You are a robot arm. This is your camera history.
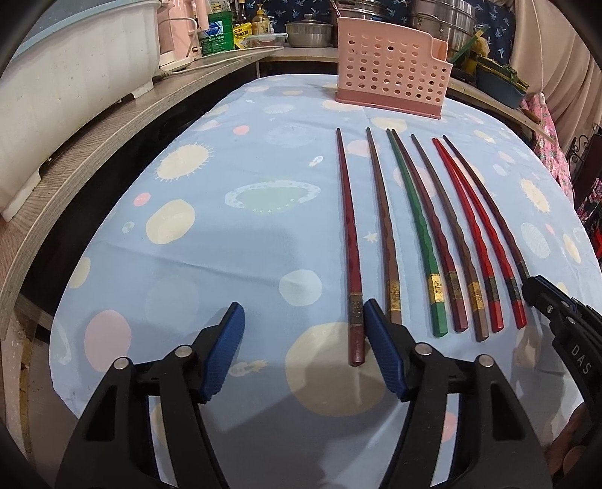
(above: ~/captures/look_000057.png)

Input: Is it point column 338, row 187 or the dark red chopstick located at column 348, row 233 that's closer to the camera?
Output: the dark red chopstick located at column 348, row 233
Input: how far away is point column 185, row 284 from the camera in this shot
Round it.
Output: about 13 cm
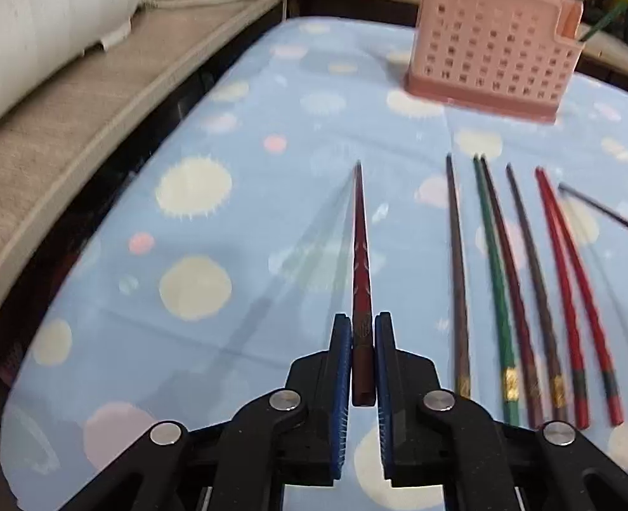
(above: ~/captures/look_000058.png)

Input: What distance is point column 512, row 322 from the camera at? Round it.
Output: about 23 cm
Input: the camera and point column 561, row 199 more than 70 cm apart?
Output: no
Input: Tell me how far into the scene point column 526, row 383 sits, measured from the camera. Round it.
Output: about 20 cm
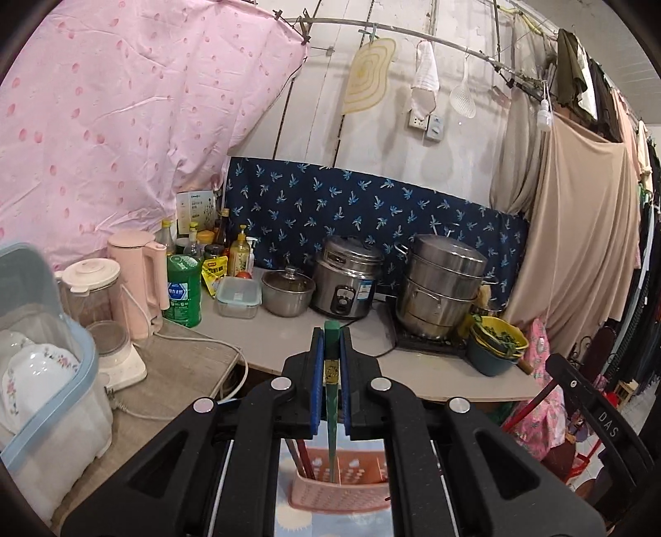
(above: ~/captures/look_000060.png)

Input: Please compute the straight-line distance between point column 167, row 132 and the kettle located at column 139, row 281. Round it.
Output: about 47 cm
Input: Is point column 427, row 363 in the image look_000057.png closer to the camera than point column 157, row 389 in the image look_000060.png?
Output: yes
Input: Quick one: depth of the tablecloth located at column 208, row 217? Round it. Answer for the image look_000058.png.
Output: about 28 cm
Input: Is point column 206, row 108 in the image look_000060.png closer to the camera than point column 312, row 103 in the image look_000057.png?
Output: no
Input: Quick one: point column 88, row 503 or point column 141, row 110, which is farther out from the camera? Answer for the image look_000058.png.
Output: point column 141, row 110
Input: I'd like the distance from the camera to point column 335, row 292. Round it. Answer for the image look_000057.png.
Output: about 13 cm
